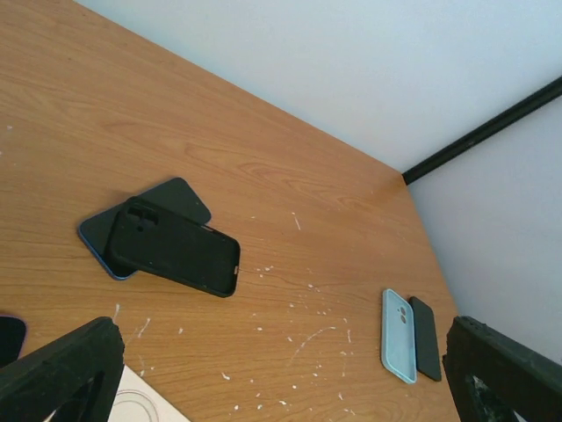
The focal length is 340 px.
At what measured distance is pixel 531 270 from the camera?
2.450ft

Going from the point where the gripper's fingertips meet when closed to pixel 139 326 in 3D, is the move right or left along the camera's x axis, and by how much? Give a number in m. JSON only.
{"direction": "left", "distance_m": 0.135}

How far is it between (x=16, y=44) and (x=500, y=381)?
517 mm

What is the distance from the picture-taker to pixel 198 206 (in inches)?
16.97

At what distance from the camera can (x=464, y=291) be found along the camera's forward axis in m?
0.840

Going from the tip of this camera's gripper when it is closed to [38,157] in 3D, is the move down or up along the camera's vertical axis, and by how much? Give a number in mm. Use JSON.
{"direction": "up", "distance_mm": 89}

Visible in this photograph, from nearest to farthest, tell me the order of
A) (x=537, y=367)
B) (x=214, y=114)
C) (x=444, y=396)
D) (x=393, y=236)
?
(x=537, y=367)
(x=214, y=114)
(x=444, y=396)
(x=393, y=236)

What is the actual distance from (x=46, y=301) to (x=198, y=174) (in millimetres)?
239

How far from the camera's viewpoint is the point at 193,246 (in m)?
0.395

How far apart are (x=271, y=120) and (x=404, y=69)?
287 millimetres

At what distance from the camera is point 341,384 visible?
45.9 cm

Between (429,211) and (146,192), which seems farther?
(429,211)

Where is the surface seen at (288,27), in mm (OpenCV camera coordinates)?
(17, -311, 576)

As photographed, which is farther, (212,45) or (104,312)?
(212,45)

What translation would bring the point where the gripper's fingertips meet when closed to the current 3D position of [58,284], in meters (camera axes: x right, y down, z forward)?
(-0.195, 0.029, 0.205)

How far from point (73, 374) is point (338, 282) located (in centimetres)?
51.5

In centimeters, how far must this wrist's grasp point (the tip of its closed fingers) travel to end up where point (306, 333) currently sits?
39.2

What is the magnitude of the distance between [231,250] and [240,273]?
0.033 m

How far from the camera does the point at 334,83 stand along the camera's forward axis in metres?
0.692

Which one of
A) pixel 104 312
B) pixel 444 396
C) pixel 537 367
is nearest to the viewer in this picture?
pixel 537 367

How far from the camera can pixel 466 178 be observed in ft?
2.971

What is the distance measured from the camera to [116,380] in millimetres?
92

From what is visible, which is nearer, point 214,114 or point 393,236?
point 214,114

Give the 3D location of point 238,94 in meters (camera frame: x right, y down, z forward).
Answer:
(-0.074, -0.218, 0.636)

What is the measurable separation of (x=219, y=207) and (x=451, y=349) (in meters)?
0.402

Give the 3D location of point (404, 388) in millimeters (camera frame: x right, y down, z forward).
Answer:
(201, 280, 543)

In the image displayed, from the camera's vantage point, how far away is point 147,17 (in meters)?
0.530
